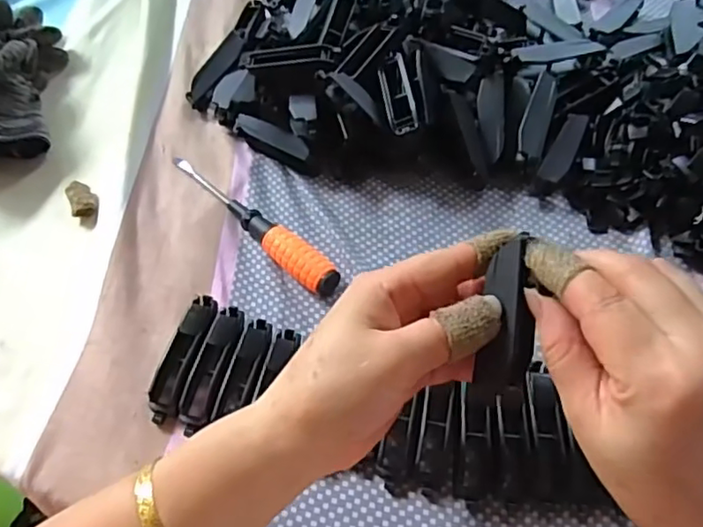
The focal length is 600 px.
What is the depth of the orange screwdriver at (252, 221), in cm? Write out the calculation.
Edge pixels: (174, 157), (334, 290)
Real size across the line of sight ≈ 13.7 cm
Size in pixels = √((334 − 174)² + (290 − 157)²) = 208 px
Distance = focal length × real size / size in pixels = 600 × 13.7 / 208 = 39.5 cm
